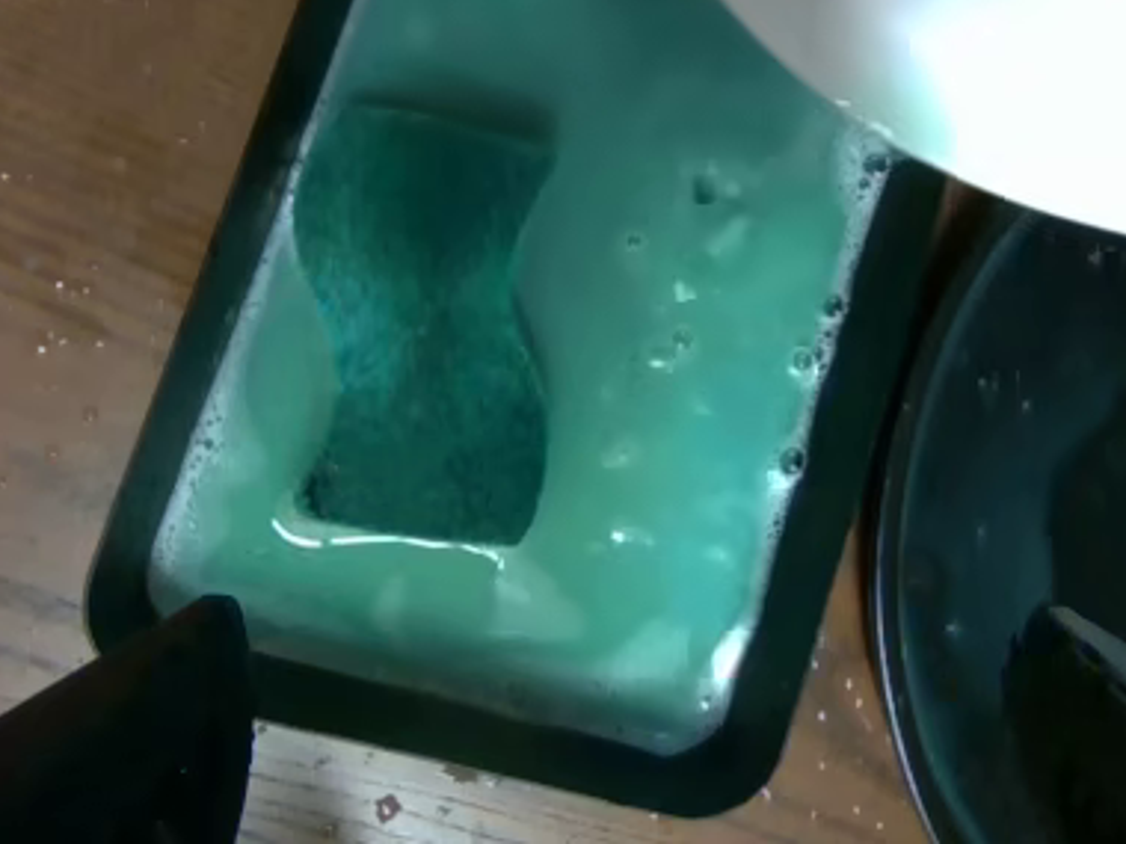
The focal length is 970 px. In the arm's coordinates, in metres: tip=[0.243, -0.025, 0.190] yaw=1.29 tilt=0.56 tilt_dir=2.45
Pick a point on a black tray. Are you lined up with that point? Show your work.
Black tray: pixel (694, 783)
Going straight down, the gripper lands at: (478, 468)
Error right in the picture ~ 0.063 m
Error up in the picture ~ -0.092 m
Picture right, in the arm's axes = (cos(yaw), sin(yaw)) = (cos(1.29), sin(1.29)) = (0.277, 0.961)
Picture up, in the arm's axes = (-sin(yaw), cos(yaw)) = (-0.961, 0.277)
Move = error right * picture right + error up * picture up = 0.063 * (0.277, 0.961) + (-0.092) * (-0.961, 0.277) = (0.106, 0.035) m
Goal = tip + move = (0.243, -0.025) + (0.106, 0.035) = (0.349, 0.010) m
Length of the move = sqrt(0.106**2 + 0.035**2) = 0.112 m
Lined up (within 0.02 m)? 0.112 >= 0.02, so no
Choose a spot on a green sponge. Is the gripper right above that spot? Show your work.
Green sponge: pixel (419, 191)
Going straight down, the gripper lands at: (478, 468)
Error right in the picture ~ -0.017 m
Error up in the picture ~ 0.074 m
Picture right, in the arm's axes = (cos(yaw), sin(yaw)) = (cos(1.29), sin(1.29)) = (0.277, 0.961)
Picture up, in the arm's axes = (-sin(yaw), cos(yaw)) = (-0.961, 0.277)
Move = error right * picture right + error up * picture up = -0.017 * (0.277, 0.961) + 0.074 * (-0.961, 0.277) = (-0.076, 0.004) m
Goal = tip + move = (0.243, -0.025) + (-0.076, 0.004) = (0.167, -0.021) m
Length of the move = sqrt((-0.076)**2 + 0.004**2) = 0.076 m
Lined up (within 0.02 m)? 0.076 >= 0.02, so no
